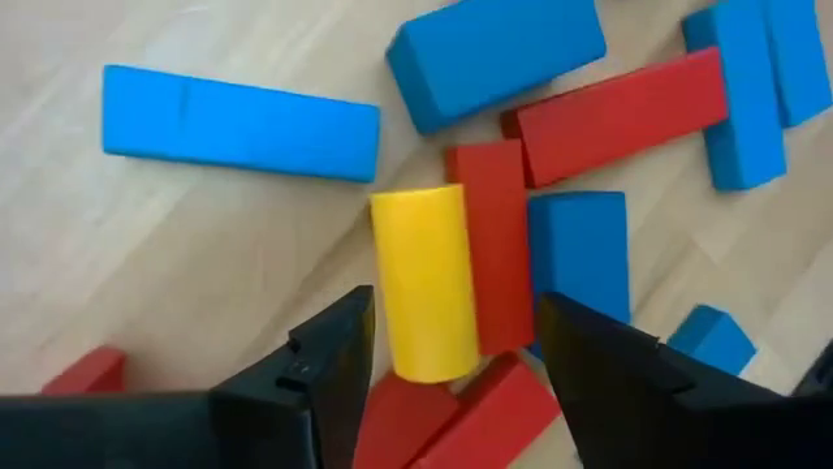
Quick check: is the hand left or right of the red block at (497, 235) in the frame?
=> left
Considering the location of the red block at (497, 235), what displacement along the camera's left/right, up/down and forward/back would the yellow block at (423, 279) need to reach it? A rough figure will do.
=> right by 1 inch, up by 1 inch, forward by 1 inch
